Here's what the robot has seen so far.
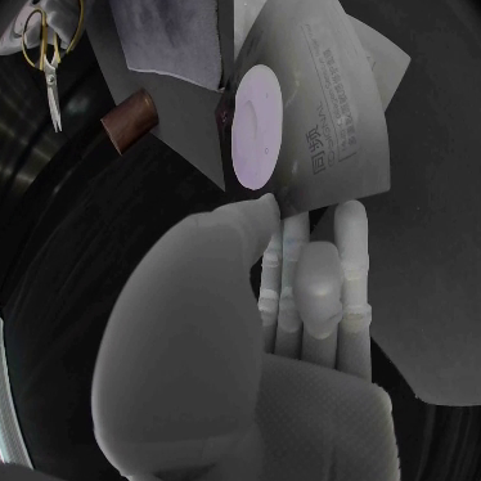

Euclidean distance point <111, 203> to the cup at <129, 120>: 678 millimetres
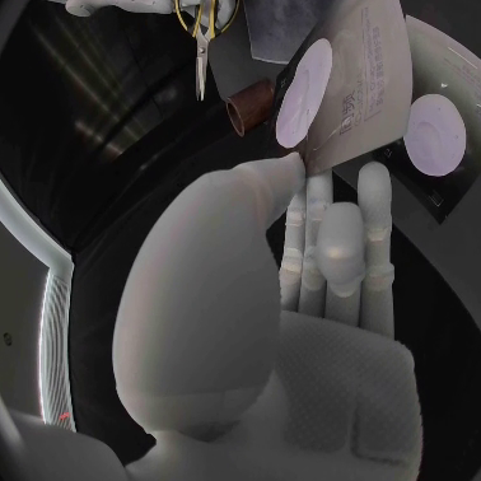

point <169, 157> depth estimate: 1210 millimetres
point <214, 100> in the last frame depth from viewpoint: 1156 millimetres
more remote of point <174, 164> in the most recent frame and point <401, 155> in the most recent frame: Point <174, 164> in the most recent frame
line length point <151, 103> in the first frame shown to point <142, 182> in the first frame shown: 613 millimetres
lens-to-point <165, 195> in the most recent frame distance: 1038 millimetres
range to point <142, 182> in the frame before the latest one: 833 millimetres
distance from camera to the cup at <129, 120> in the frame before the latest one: 299 millimetres
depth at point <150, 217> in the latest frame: 1006 millimetres
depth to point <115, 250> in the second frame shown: 1014 millimetres
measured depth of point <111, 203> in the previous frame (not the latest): 792 millimetres
